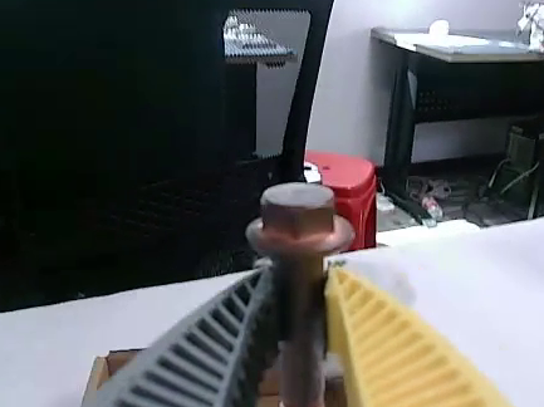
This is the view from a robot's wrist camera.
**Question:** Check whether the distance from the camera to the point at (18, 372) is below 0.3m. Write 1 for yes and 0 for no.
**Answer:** 0

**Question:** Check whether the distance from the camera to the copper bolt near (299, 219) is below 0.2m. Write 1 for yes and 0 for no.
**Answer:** 1

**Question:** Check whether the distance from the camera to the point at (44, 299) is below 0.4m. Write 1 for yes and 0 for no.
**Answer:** 0

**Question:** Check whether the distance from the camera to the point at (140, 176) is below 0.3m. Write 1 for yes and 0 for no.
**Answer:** 0

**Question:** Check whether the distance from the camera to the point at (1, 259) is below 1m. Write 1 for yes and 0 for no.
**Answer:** 1

